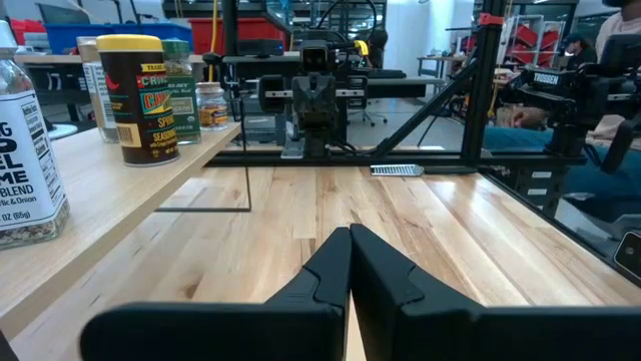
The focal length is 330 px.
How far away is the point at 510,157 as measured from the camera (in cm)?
79.6

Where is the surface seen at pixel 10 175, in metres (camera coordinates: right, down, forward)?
(-0.155, -0.004, 0.159)

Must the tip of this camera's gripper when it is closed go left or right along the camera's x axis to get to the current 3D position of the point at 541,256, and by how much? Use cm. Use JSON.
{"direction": "right", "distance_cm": 27.4}

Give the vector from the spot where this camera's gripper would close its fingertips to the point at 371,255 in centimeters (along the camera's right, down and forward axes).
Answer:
(0.2, -0.1, -2.9)

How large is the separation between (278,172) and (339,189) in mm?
149

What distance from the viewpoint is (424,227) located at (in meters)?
0.483

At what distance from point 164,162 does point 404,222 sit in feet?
1.119

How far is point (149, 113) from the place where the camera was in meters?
0.286

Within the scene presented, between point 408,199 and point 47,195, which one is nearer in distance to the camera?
point 47,195

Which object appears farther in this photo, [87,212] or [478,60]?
[478,60]

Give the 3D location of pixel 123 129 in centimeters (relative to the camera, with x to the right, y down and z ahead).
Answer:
(-17.8, -4.8, 28.7)

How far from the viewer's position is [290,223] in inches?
19.06

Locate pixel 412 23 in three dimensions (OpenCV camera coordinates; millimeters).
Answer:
(1093, -1962, 3956)

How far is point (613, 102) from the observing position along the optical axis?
657mm

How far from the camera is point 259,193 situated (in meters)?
0.584

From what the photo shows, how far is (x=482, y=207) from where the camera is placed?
21.68 inches

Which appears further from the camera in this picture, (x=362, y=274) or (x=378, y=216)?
(x=378, y=216)

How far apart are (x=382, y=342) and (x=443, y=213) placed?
493 millimetres

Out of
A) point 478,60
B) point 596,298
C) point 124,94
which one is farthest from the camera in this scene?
point 478,60

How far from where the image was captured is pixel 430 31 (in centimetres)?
396.7

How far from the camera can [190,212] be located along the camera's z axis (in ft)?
1.666

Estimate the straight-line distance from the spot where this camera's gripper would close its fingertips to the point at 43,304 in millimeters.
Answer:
142

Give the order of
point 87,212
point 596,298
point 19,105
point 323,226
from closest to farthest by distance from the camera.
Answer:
1. point 19,105
2. point 87,212
3. point 596,298
4. point 323,226

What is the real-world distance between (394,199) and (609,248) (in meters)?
0.305

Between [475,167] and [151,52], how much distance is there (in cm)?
71.6

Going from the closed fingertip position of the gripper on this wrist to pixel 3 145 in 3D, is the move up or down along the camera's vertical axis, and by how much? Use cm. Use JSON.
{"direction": "up", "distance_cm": 3.7}

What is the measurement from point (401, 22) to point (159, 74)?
14.025 feet
